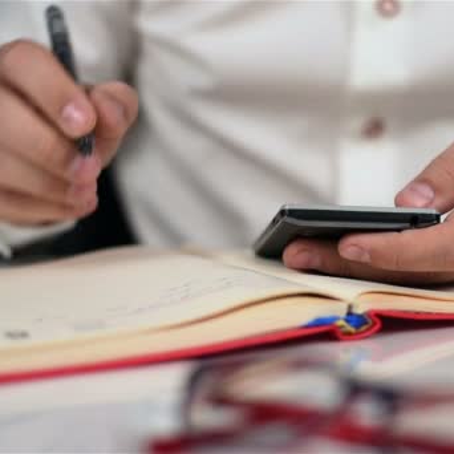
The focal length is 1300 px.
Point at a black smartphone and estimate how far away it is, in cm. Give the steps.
Position in the image: (336, 223)
Endpoints: (255, 240), (438, 213)
Size in the image = √((438 − 255)² + (240 − 213)²) = 185 px
Real size ≈ 6.8 cm
Distance = focal length × real size ÷ size in the image = 1300 × 6.8 ÷ 185 = 47.8 cm
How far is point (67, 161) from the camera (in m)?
0.537
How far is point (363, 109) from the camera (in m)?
0.708
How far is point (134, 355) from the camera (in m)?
0.421
